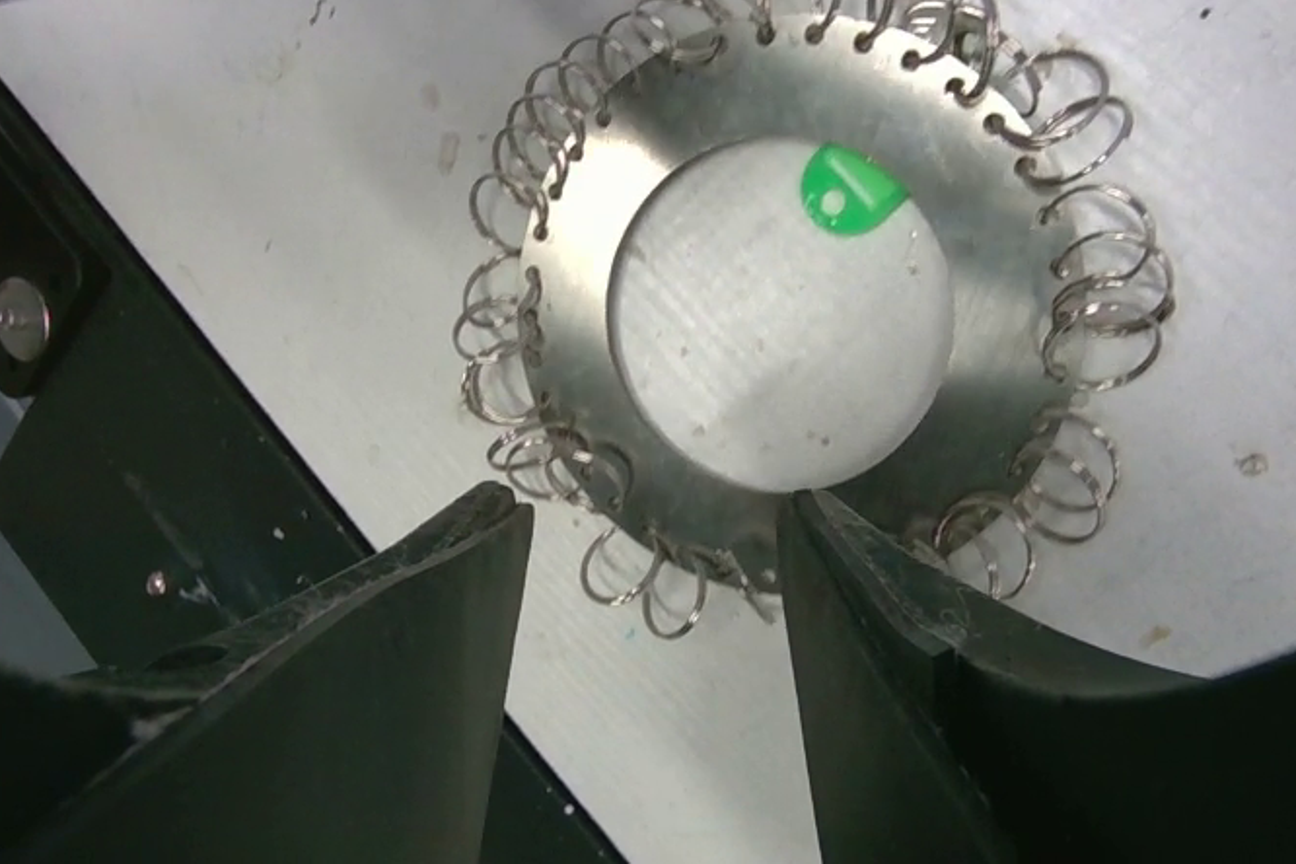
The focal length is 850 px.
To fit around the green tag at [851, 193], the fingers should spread 2 cm.
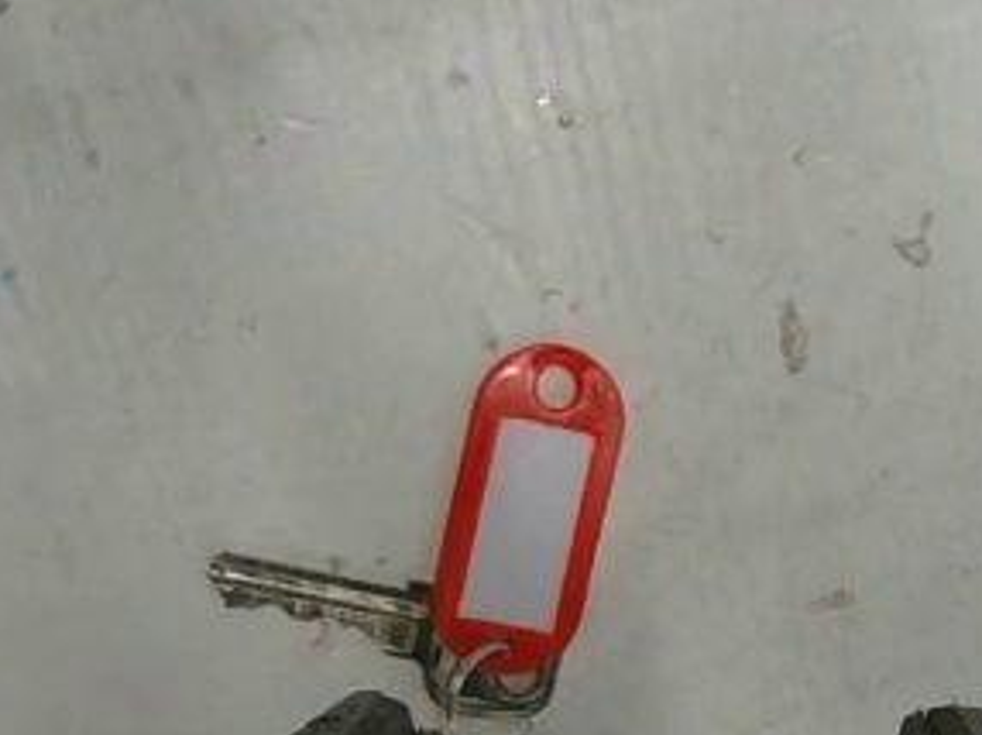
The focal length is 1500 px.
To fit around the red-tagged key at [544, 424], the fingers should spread 2 cm.
